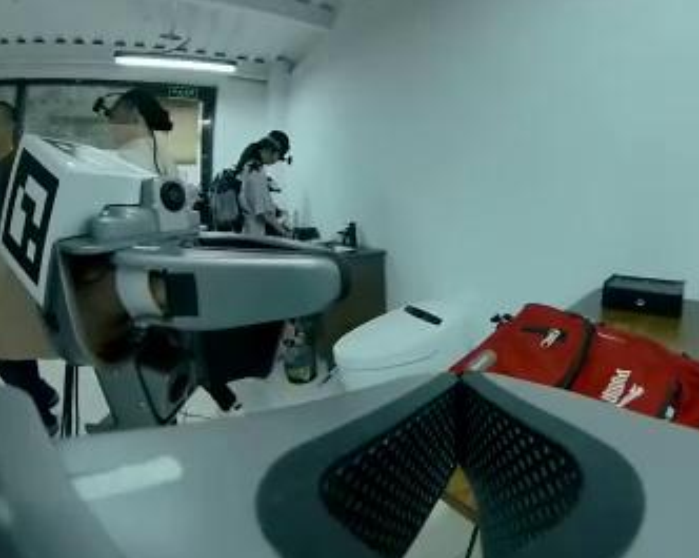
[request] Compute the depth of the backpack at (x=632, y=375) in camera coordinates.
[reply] 1.0 ft
